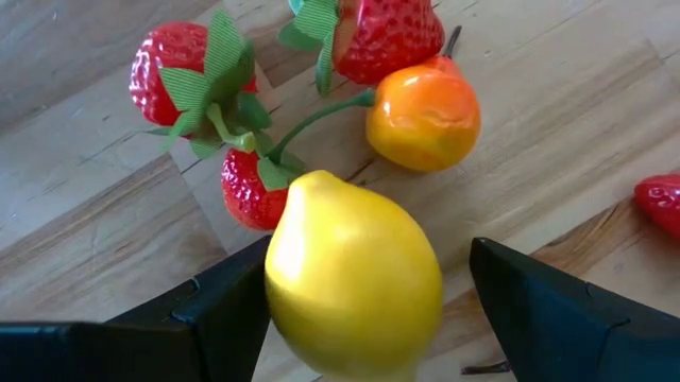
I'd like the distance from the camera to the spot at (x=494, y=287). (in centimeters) Around 8.7 cm.
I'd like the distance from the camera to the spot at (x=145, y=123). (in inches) Around 4.4 in.
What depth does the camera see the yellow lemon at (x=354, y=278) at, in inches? Around 2.8 in.
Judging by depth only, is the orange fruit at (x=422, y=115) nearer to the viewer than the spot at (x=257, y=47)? Yes.
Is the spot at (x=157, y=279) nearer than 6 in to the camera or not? Yes.
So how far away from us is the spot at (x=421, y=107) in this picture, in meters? Around 0.083 m.
